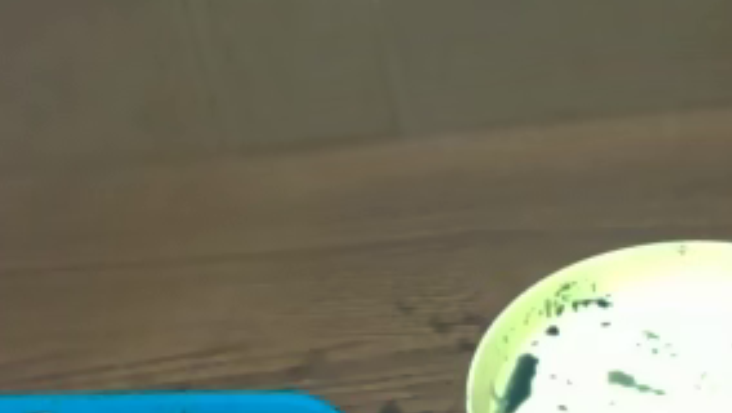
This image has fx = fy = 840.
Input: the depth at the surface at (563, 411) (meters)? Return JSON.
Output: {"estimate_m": 0.333}
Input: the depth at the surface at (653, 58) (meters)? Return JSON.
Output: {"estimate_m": 0.572}
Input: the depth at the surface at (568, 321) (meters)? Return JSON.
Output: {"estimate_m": 0.374}
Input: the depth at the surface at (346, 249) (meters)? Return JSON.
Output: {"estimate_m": 0.520}
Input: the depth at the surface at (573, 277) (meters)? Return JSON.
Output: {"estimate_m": 0.384}
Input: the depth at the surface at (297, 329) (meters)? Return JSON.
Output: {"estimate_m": 0.456}
